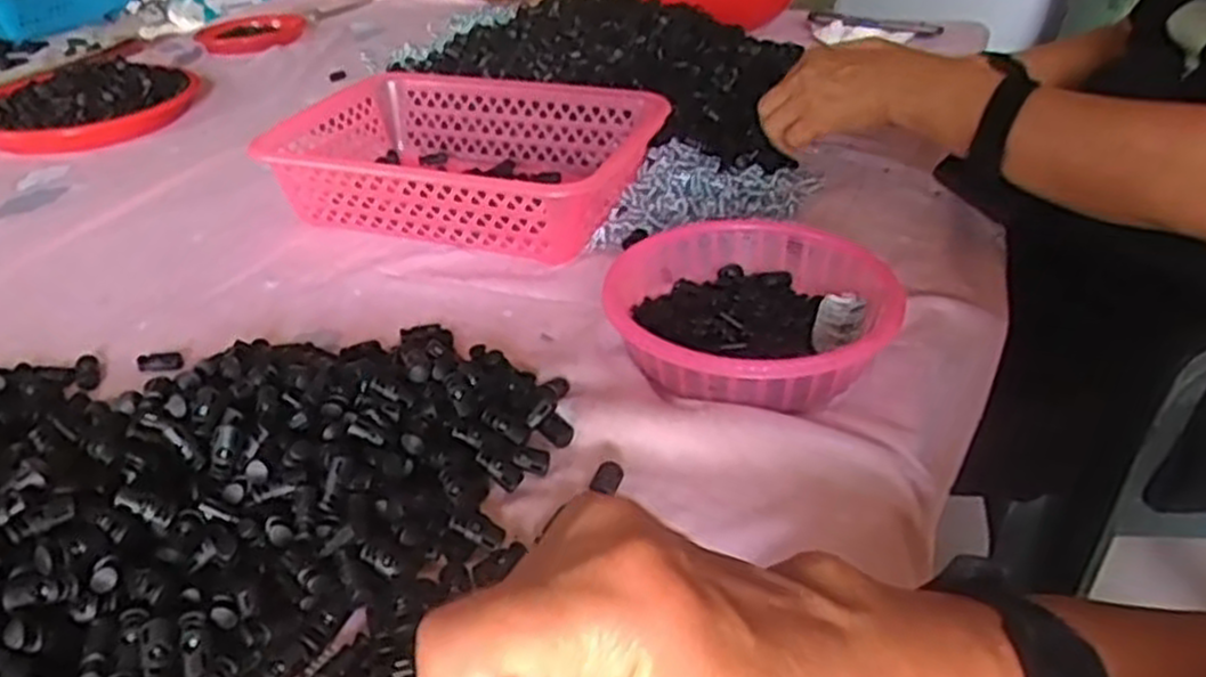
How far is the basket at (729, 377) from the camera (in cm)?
54.5
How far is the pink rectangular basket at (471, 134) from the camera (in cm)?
75.7
